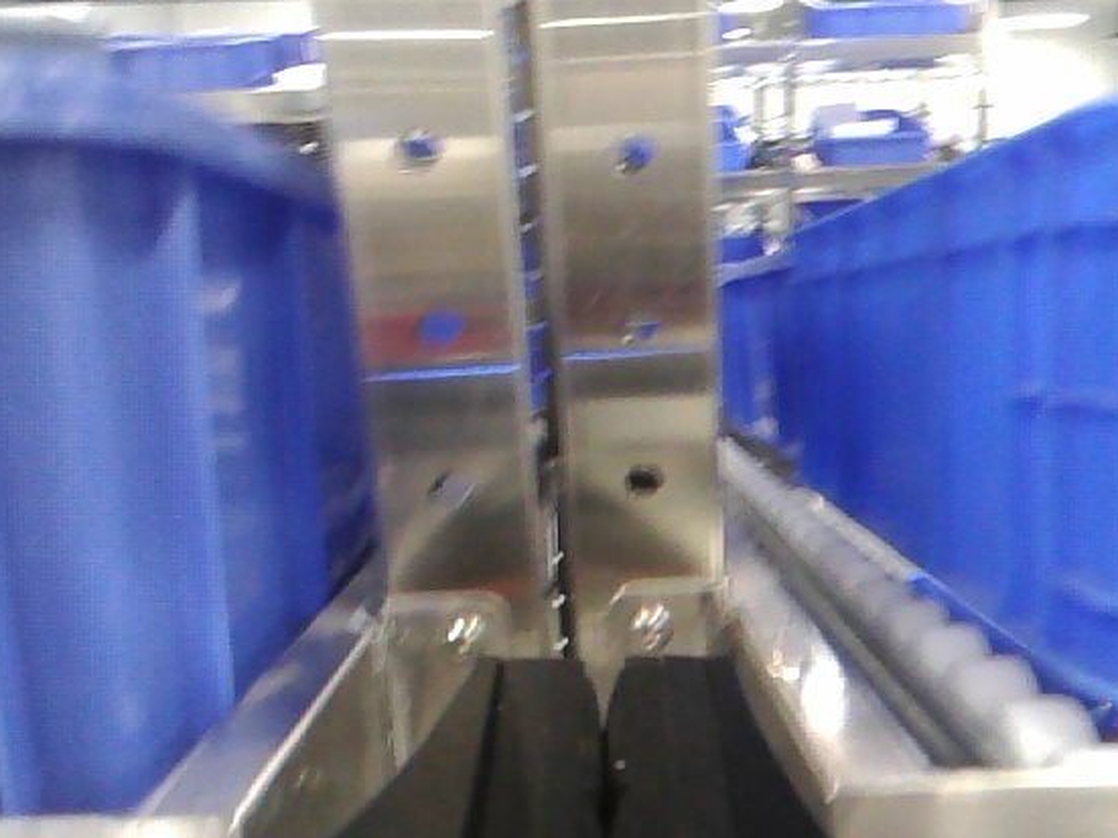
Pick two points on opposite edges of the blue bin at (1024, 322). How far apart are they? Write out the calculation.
Actual span ≈ 15.1 cm
Endpoints: (1024, 134), (1024, 646)
Span in pixels = 646 − 134 = 512 px
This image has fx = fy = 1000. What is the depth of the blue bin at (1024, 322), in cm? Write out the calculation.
Distance from the camera = focal length × actual span ÷ span in pixels = 1000 × 15.1 ÷ 512 = 29.5 cm
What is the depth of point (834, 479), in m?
0.536
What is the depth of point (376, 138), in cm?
27.8
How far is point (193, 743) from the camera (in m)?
0.256
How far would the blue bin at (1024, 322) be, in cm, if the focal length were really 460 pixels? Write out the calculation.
Distance from the camera = focal length × actual span ÷ span in pixels = 460 × 15.1 ÷ 512 = 13.6 cm
